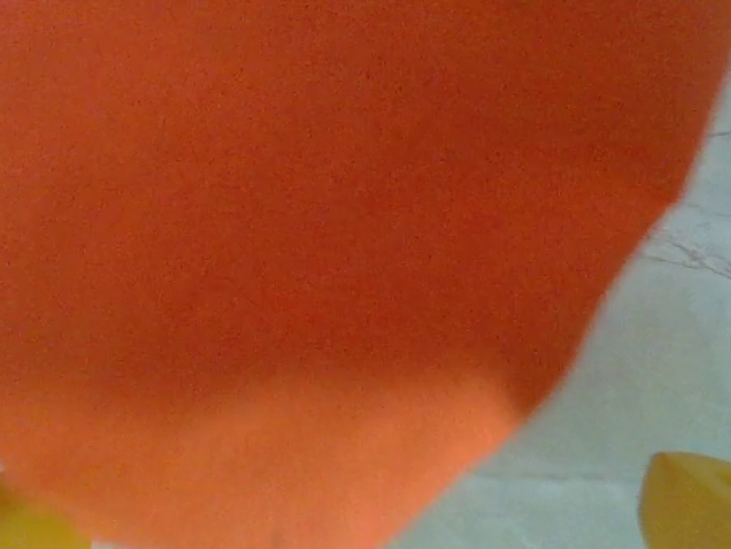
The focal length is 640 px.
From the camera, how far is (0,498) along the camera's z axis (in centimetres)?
7.8

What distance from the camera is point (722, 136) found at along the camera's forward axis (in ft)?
0.337

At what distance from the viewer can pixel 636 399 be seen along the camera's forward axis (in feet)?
0.374

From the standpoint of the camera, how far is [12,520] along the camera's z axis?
0.245 ft

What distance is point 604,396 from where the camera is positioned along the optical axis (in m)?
0.115

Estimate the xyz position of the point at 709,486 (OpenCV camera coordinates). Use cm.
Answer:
(4.2, 2.6, 7.8)

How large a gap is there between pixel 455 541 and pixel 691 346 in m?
0.058

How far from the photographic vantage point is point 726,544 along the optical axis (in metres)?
0.075

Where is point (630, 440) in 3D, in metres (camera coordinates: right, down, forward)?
(0.048, 0.030, 0.116)

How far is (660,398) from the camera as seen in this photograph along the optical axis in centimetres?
11.3

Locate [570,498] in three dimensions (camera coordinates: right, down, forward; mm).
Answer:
(38, 42, 120)

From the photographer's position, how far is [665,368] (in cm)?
11.2

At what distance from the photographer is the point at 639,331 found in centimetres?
11.2
